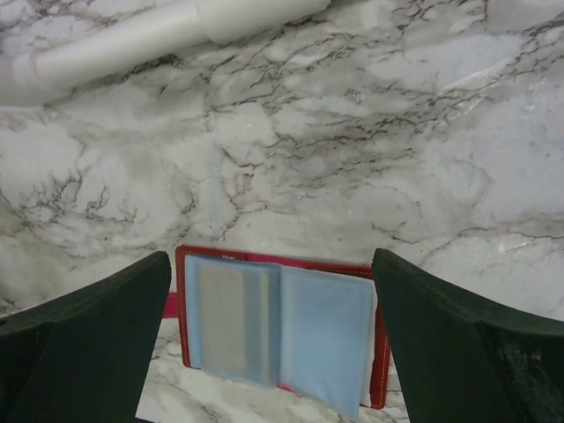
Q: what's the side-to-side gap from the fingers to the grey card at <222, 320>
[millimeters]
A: Left by 39 mm.
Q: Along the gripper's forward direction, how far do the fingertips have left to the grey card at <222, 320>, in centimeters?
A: About 2.2 cm.
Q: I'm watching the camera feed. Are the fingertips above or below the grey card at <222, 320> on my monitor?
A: Above.
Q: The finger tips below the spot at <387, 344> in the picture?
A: No.
